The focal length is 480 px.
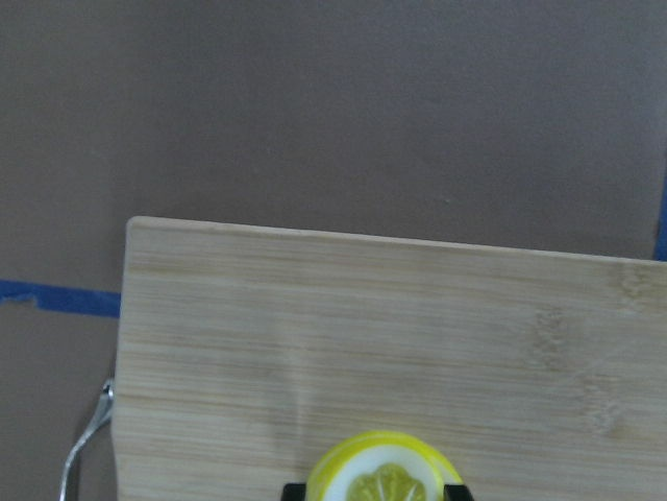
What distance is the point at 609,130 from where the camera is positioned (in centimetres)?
19.1

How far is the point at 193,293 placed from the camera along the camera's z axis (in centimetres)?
17.8

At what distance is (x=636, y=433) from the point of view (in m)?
0.18

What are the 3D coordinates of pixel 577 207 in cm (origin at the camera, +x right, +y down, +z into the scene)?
(9.7, -1.7, 19.2)

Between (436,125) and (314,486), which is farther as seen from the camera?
(436,125)

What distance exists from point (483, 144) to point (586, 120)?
0.137 ft

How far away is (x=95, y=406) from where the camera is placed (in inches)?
7.80

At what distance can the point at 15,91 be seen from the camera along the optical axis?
0.20 metres

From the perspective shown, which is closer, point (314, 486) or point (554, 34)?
point (314, 486)

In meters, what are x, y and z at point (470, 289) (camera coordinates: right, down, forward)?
(0.050, 0.015, 0.176)

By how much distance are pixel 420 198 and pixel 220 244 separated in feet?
0.26

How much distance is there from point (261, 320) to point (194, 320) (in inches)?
0.97

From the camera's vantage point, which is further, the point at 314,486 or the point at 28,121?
the point at 28,121

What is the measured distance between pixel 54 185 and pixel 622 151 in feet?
0.75

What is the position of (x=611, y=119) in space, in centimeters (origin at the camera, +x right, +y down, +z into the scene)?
(10.9, -5.1, 19.0)

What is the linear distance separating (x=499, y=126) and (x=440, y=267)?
0.209ft

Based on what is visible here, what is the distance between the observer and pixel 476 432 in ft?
0.59

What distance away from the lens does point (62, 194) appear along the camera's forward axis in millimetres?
196

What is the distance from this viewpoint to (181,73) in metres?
0.19

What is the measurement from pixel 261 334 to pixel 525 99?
5.43 inches

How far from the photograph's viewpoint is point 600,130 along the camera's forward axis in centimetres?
19.1
